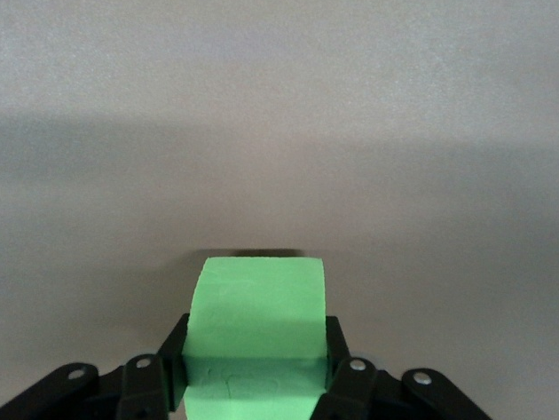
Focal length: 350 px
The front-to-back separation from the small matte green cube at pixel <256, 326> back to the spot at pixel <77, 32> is 2.7cm.
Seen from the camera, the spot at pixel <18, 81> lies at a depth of 16.1cm.
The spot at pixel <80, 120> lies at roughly 16.7cm from the camera.
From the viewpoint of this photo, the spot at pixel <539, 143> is 18.3cm away.
